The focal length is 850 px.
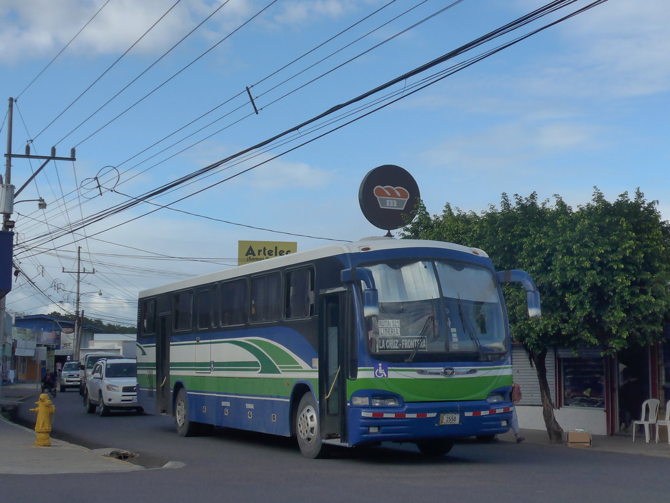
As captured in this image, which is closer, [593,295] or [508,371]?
[508,371]

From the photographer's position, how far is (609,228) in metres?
18.1

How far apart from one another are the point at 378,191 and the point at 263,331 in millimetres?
8860

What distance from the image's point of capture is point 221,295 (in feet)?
57.8

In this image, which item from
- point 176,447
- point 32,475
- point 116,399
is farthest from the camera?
point 116,399

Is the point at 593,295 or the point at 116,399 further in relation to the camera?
the point at 116,399

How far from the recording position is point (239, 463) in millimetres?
13735

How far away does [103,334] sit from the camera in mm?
77607

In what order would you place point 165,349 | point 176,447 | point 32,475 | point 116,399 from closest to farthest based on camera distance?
1. point 32,475
2. point 176,447
3. point 165,349
4. point 116,399

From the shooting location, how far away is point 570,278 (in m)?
17.8

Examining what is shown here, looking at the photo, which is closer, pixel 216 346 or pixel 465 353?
pixel 465 353

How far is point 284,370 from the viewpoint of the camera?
48.6ft

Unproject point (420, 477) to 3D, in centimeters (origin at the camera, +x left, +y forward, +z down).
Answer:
(-117, 1164, 307)

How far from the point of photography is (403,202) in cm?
2389

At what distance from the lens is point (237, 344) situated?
16663 mm

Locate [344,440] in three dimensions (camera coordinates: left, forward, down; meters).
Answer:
(-0.14, 12.92, 2.85)

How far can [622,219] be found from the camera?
17777 mm

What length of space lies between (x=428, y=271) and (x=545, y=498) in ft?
14.1

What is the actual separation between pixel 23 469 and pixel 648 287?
41.9 feet

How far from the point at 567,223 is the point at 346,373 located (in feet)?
24.9

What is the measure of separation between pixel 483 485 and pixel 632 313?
8.77 m

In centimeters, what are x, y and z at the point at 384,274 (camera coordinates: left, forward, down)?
(-75, 1296, 35)

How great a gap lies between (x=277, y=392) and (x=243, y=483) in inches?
159
